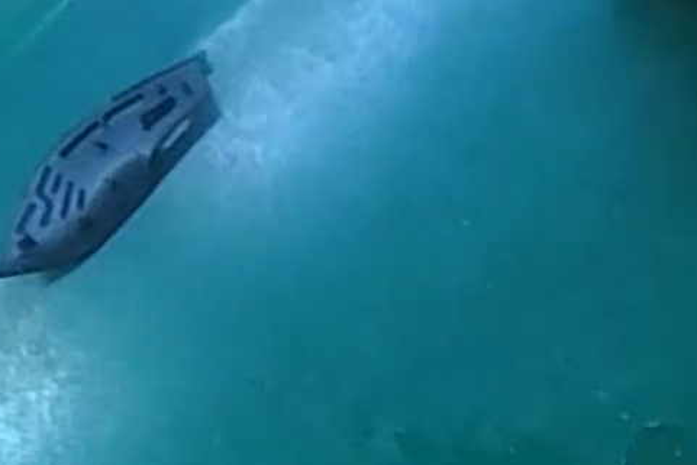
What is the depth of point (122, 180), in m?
0.34
